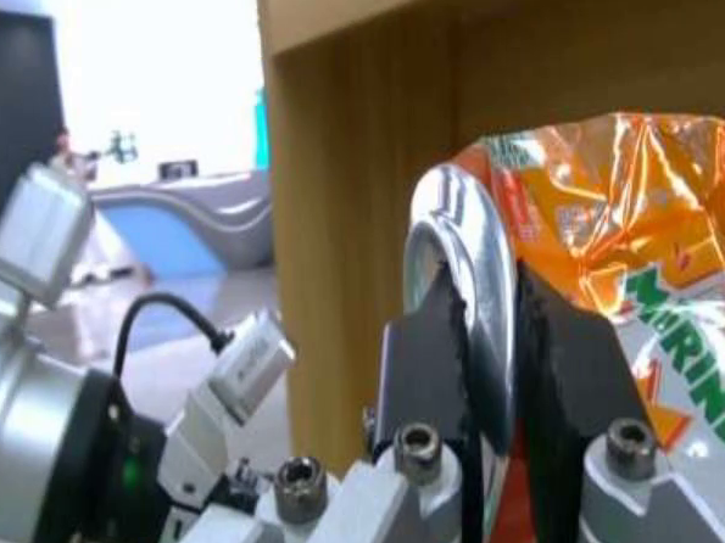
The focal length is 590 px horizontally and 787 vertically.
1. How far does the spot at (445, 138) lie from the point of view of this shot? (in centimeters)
92.9 cm
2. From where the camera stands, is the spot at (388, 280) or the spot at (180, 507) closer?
the spot at (180, 507)
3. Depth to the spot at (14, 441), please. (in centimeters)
26.9 cm
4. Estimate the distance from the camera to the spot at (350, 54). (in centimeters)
80.8 cm
